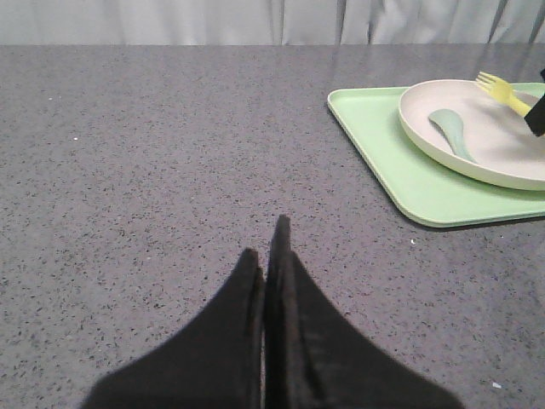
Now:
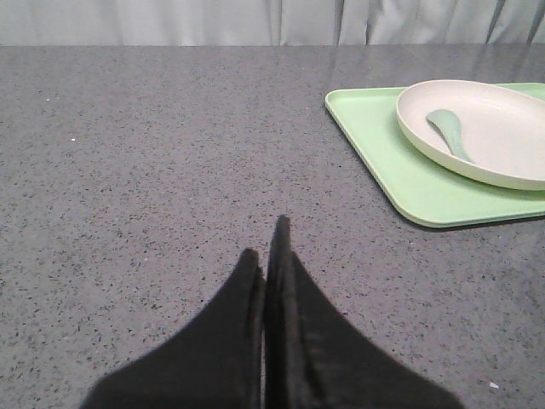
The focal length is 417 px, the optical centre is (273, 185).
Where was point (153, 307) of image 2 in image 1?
[156, 306]
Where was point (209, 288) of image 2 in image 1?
[211, 287]
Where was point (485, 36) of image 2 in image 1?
[488, 36]
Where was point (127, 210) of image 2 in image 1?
[129, 210]
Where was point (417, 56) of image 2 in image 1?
[419, 56]
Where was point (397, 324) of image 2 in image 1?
[399, 324]
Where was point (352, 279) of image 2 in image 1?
[354, 278]
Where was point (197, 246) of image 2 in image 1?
[199, 245]
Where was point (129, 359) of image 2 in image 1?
[131, 358]
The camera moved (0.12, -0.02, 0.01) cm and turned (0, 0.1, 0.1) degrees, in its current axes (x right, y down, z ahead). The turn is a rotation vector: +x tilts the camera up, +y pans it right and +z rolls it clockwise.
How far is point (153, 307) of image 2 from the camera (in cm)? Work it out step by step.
Same point in image 1: (156, 306)
Lens distortion: small
With the camera's turn undone = (156, 306) rotated by (0, -0.1, -0.1) degrees = (155, 306)
Shift in x = 155 - 153 = 2 px, too small to triangulate
Depth: about 29.5 cm
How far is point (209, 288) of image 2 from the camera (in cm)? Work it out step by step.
Same point in image 1: (211, 287)
Lens distortion: small
With the camera's turn undone = (211, 287) rotated by (0, -0.1, -0.1) degrees = (210, 287)
Shift in x = 210 - 209 = 1 px, too small to triangulate
Depth: about 31.0 cm
